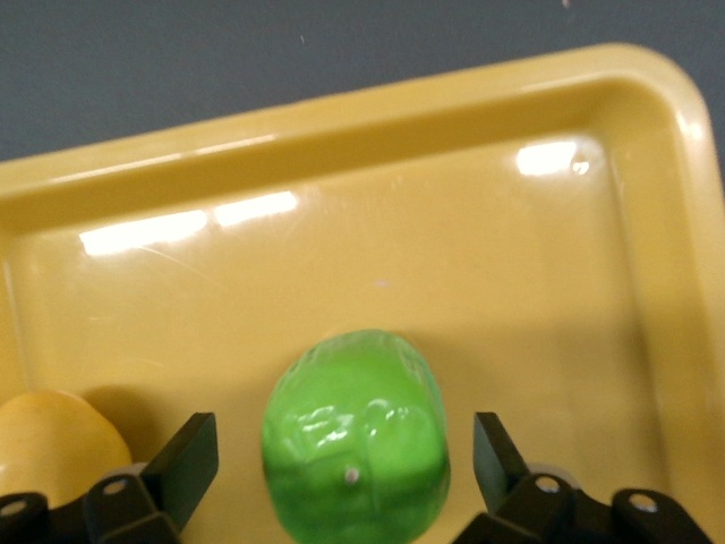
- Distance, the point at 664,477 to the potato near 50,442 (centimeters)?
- 25.4 cm
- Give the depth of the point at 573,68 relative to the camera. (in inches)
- 6.9 in
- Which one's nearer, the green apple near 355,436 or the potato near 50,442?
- The green apple
